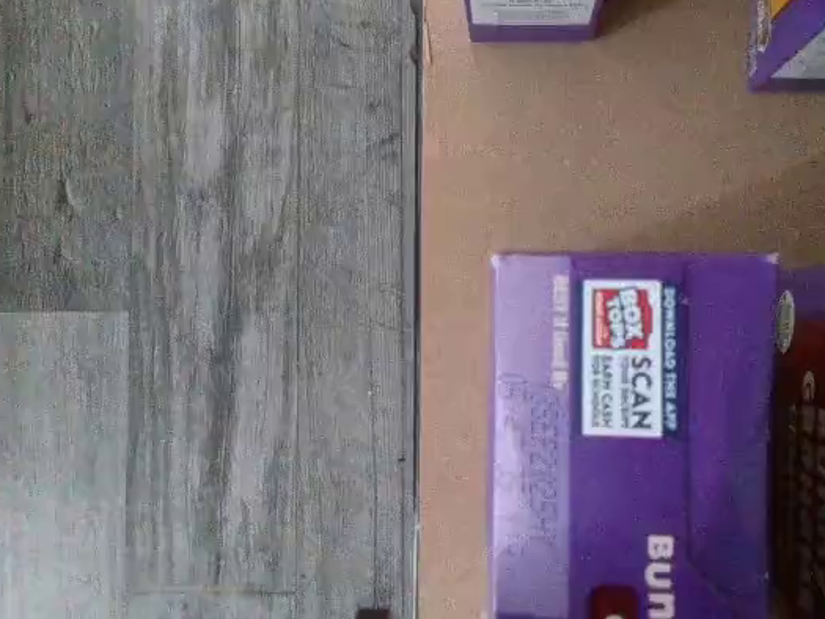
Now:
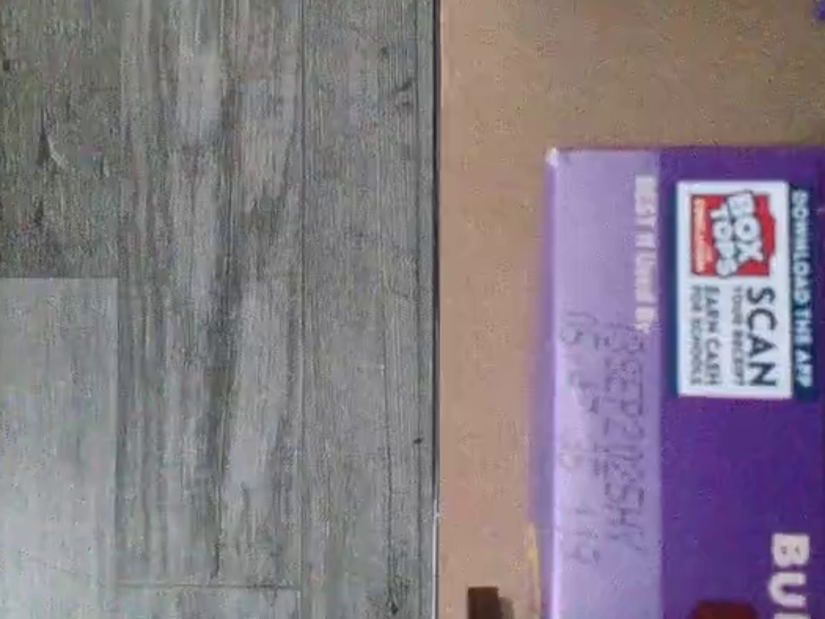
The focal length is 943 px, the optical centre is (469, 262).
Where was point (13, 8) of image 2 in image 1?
[34, 66]
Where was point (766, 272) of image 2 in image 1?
[645, 346]
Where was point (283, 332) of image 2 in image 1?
[279, 361]
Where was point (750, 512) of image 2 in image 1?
[632, 520]
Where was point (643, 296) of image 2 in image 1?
[558, 362]
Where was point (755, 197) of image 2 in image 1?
[638, 291]
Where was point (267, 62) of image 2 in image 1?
[266, 116]
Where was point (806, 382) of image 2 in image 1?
[673, 426]
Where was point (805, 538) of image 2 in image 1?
[671, 538]
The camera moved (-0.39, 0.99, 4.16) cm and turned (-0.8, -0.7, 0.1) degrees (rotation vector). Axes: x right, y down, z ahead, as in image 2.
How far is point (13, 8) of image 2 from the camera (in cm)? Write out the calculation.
In image 1: (34, 66)
Lens distortion: small
With the camera's turn undone = (34, 66) rotated by (0.8, 0.7, -0.1) degrees = (46, 54)
Parallax in y = 54 - 8 = 46 px
Pixels from centre = 54 - 262 = -208 px
Depth = (focal length × move down - pixels from centre × move ahead) / parallax = (943 × 0.99 - (-208) × 4.16) / 46 = (933.57 - (-865.28)) / 46 = 1798.85 / 46 = 39.1 cm
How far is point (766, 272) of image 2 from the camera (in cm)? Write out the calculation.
In image 1: (645, 346)
Lens distortion: small
With the camera's turn undone = (645, 346) rotated by (0.8, 0.7, -0.1) degrees = (657, 333)
Parallax in x = 657 - 766 = -109 px
Pixels from centre = 657 - 469 = 188 px
Depth = (focal length × move right - pixels from centre × move ahead) / parallax = (943 × (-0.39) - 188 × 4.16) / (-109) = (-367.77 - 782.08) / (-109) = -1149.85 / (-109) = 10.5 cm
